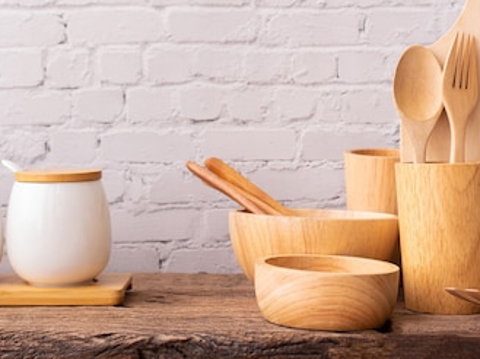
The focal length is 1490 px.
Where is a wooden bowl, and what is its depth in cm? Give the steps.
Pixel: (311, 235)
Edges: (231, 238), (397, 232)
Span in pixels = √((397 - 231)² + (238 - 232)²) = 166 px
Actual span ≈ 14.4 cm
Depth = focal length · actual span / span in pixels = 1490 · 14.4 / 166 = 129.3 cm
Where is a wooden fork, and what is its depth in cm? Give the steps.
Pixel: (460, 91)
Edges: (455, 161), (463, 34)
Span in pixels = √((463 - 455)² + (161 - 34)²) = 127 px
Actual span ≈ 11.2 cm
Depth = focal length · actual span / span in pixels = 1490 · 11.2 / 127 = 131.4 cm
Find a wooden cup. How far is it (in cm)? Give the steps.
Pixel: (447, 232)
Edges: (442, 314), (450, 164)
Span in pixels = √((450 - 442)² + (314 - 164)²) = 150 px
Actual span ≈ 12.6 cm
Depth = focal length · actual span / span in pixels = 1490 · 12.6 / 150 = 125.2 cm
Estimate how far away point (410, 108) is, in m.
1.32
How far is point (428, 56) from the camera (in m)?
1.33
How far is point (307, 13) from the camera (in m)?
1.51
